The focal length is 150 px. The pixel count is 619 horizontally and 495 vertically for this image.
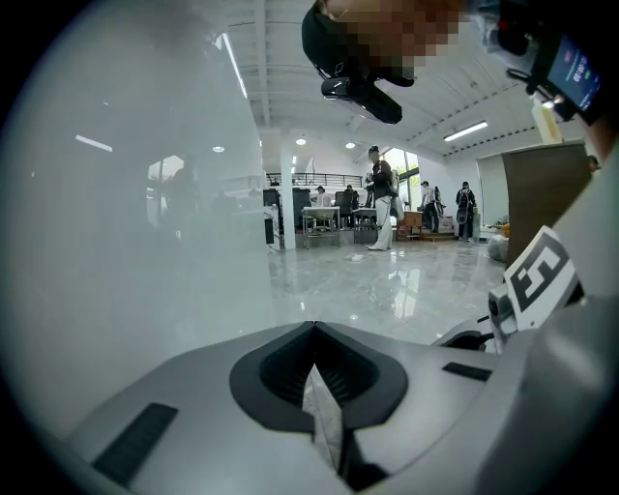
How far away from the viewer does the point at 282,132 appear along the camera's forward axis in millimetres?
2612

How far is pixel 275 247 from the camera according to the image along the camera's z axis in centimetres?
243.0

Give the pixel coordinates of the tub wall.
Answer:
(125,241)

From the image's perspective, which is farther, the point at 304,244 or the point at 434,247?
the point at 304,244

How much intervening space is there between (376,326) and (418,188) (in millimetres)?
6681

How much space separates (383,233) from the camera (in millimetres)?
2150

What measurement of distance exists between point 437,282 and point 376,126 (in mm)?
3871

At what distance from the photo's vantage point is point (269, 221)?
92.94 inches

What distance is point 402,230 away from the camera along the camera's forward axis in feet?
11.543

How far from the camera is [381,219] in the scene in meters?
2.148

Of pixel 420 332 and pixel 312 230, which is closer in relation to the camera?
pixel 420 332

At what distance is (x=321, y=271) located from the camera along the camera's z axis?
1.245 metres

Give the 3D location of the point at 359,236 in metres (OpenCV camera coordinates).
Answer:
(1.133, -0.302, 3.368)

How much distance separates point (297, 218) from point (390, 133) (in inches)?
132.78

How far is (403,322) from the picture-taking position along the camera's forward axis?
47.3 centimetres

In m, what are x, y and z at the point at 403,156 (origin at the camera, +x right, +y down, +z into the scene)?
(4.095, -4.146, 5.212)

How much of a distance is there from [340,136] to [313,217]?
215.2 centimetres

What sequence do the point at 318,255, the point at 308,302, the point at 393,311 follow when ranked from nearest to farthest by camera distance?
the point at 393,311
the point at 308,302
the point at 318,255
